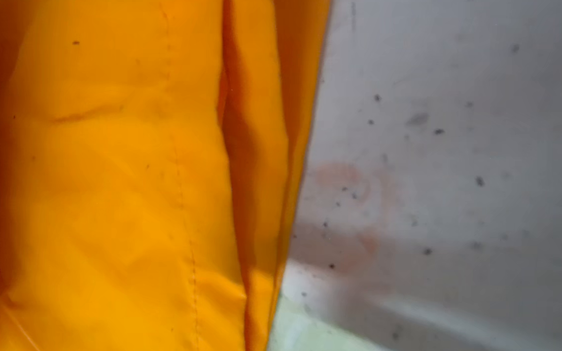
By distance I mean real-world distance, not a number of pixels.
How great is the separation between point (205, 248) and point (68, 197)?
67 millimetres

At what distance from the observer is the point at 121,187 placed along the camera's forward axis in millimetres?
113

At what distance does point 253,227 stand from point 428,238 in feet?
0.154

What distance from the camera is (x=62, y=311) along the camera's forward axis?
14.4cm

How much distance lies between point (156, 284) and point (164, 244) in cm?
1.8

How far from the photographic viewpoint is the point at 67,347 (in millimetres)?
148

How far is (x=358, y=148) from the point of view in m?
0.095

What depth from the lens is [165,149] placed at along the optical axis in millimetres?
101

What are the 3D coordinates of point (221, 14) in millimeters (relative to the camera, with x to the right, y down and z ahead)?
(-16, -39, 86)

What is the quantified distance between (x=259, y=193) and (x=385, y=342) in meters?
0.054

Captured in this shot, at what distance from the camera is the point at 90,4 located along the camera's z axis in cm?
9.7

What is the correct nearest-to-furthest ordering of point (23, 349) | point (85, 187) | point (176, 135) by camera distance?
1. point (176, 135)
2. point (85, 187)
3. point (23, 349)

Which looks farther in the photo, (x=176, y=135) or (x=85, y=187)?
(x=85, y=187)

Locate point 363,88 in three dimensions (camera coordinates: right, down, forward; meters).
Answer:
(0.020, -0.020, 0.091)

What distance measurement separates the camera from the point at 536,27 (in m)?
0.077

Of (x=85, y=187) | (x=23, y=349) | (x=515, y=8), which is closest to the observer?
(x=515, y=8)

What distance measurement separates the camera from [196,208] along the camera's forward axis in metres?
0.105

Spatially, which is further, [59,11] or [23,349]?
[23,349]

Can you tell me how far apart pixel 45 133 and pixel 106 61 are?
0.048 metres

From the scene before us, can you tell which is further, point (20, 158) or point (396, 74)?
point (20, 158)

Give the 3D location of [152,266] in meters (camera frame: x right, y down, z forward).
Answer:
(-0.049, 0.033, 0.118)

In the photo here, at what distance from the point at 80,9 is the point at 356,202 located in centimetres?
10.3

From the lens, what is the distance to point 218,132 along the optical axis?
0.095 meters
